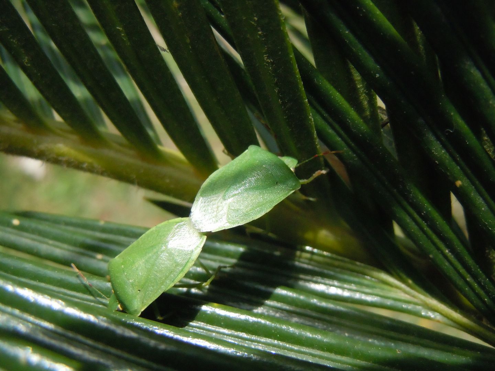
- range to the spot at column 463, row 29 (m): 0.042
- range to the spot at column 440, row 254 (m): 0.049
- range to the spot at column 163, row 90 (m): 0.052
- range to the mating pair of stink bugs at column 206, row 215 (m): 0.060
